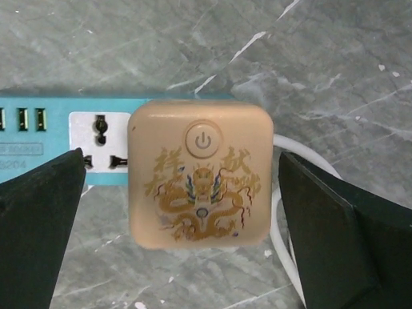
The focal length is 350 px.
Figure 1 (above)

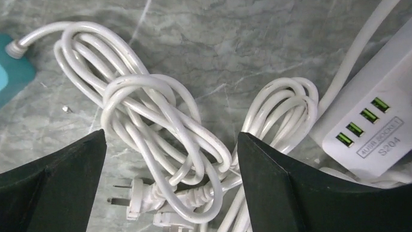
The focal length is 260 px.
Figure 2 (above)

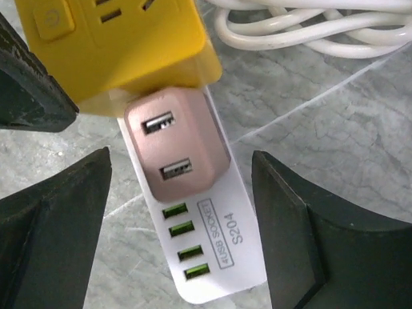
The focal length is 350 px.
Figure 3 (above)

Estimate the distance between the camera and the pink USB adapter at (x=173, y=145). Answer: 0.122 m
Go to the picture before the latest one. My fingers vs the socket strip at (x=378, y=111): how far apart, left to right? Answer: 0.137 m to the right
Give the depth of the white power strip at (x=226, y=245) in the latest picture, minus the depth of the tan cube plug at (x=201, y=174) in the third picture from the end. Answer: 0.036 m
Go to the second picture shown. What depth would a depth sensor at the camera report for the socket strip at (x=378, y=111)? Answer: 0.172 m
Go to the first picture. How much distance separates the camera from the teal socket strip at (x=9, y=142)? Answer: 0.186 m
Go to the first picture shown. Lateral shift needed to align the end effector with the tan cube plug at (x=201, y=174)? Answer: 0.008 m to the right
